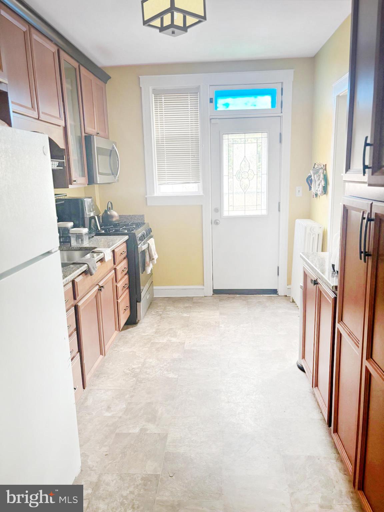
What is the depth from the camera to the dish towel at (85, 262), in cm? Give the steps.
Edges: (73, 261), (93, 274)
True span parallel to the image plane ≈ 15.6 cm
Span in the image = √((93 − 73)² + (274 − 261)²) = 24 px
Focal length ≈ 380 px
Depth = focal length × true span / span in the image = 380 × 15.6 / 24 = 247.0 cm
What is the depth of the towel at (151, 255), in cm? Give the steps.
Edges: (151, 238), (151, 272)
True span parallel to the image plane ≈ 36.5 cm
Span in the image = 272 − 238 = 34 px
Depth = focal length × true span / span in the image = 380 × 36.5 / 34 = 407.9 cm
